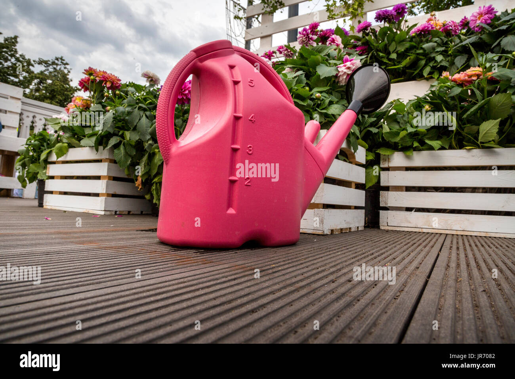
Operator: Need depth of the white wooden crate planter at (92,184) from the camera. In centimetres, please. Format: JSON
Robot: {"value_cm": 106.8}
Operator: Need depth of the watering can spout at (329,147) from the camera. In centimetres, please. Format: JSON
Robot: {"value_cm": 64.6}
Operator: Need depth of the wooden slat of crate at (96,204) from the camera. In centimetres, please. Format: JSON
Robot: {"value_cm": 104.1}
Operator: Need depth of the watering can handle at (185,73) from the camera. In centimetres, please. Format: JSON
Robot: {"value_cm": 53.4}
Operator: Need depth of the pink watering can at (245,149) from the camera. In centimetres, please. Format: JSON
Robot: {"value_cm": 52.2}
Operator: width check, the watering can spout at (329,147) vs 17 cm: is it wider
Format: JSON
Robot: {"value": false}
